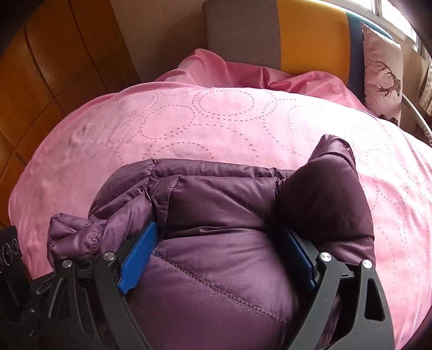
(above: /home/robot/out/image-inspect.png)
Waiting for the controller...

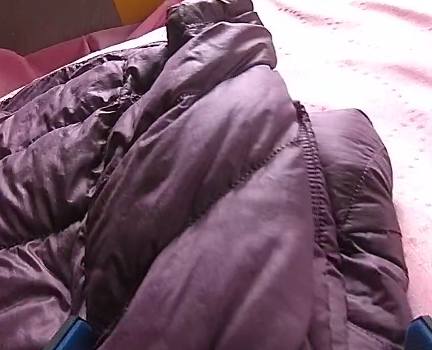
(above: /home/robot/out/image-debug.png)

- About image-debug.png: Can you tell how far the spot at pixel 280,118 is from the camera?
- Close to 0.131 meters.
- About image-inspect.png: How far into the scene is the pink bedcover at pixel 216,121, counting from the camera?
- It's about 0.231 meters away.
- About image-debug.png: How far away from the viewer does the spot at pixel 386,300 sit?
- I'd estimate 0.107 meters.
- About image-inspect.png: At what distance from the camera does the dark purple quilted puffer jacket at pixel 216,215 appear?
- It's roughly 0.108 meters from the lens.
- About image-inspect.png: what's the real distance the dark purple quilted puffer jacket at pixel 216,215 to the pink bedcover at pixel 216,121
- That's roughly 0.164 meters.
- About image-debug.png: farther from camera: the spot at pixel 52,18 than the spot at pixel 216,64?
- yes
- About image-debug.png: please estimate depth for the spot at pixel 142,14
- Roughly 0.892 meters.
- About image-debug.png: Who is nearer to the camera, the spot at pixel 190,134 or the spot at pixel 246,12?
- The spot at pixel 190,134 is nearer the lens.
